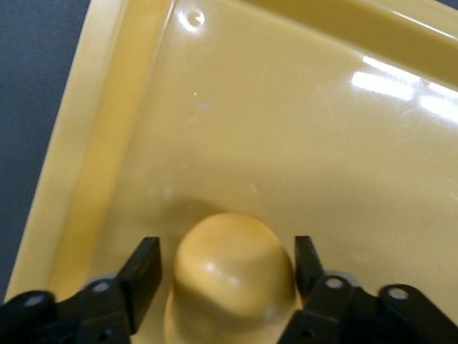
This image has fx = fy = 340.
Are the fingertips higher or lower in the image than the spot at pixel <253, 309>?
higher

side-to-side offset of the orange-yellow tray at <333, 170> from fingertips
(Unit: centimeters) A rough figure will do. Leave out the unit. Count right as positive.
+6

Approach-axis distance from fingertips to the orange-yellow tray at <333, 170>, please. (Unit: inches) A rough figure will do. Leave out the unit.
1

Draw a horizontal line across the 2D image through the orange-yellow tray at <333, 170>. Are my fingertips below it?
yes

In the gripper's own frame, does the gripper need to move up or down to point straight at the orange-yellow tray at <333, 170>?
up

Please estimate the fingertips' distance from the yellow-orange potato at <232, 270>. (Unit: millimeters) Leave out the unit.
38

